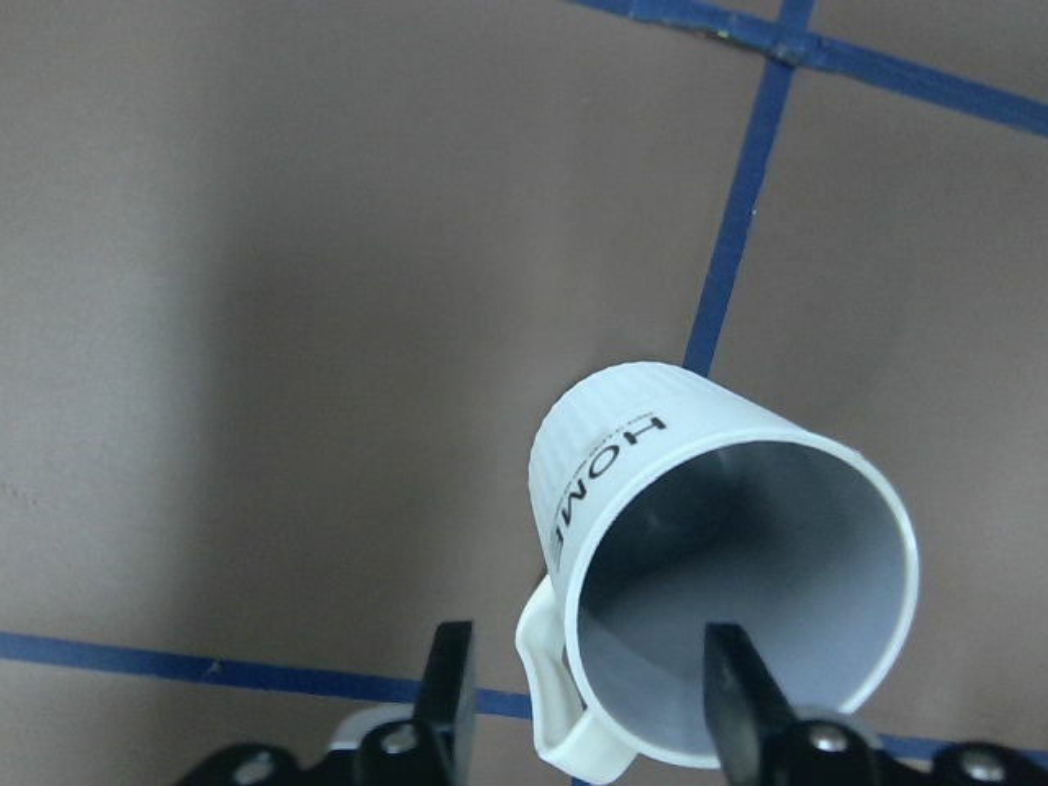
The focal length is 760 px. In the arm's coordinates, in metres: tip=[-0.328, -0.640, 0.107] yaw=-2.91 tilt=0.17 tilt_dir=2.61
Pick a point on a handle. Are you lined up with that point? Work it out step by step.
Handle: pixel (554, 721)
Going straight down, the gripper lands at: (577, 639)
Offset right in the picture ≈ -0.001 m
Offset up in the picture ≈ -0.043 m
Picture right, in the arm's axes = (cos(yaw), sin(yaw)) = (cos(-2.91), sin(-2.91)) = (-0.973, -0.230)
Picture up, in the arm's axes = (-sin(yaw), cos(yaw)) = (0.230, -0.973)
Move = offset right × picture right + offset up × picture up = -0.001 × (-0.973, -0.230) + (-0.043) × (0.230, -0.973) = (-0.009, 0.042) m
New position = tip + move = (-0.328, -0.640) + (-0.009, 0.042) = (-0.337, -0.598) m
Distance to move = √((-0.009)² + 0.042²) = 0.043 m
Lined up (within 0.02 m)? 0.043 ≥ 0.02, so no
